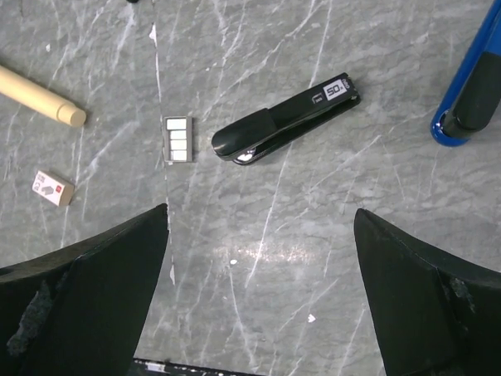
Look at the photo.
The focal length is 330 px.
Is the gripper going to be short of the wooden handle near (41, 96) even after moving 63 centimeters in the direction it points?

No

Determine how far the end effector tips are from the slim black stapler near (286, 123).

From the fingertips, the distance to the slim black stapler near (286, 123) comes to 17.0 centimeters.

Hey, is the small tan block near (52, 188) within 20 centimeters of your fingertips right now?

No

Is the wooden handle near (41, 96) left or right of the gripper, and by how much?

The sideways correction needed to align the end effector with the wooden handle near (41, 96) is 29.9 centimeters to the left.

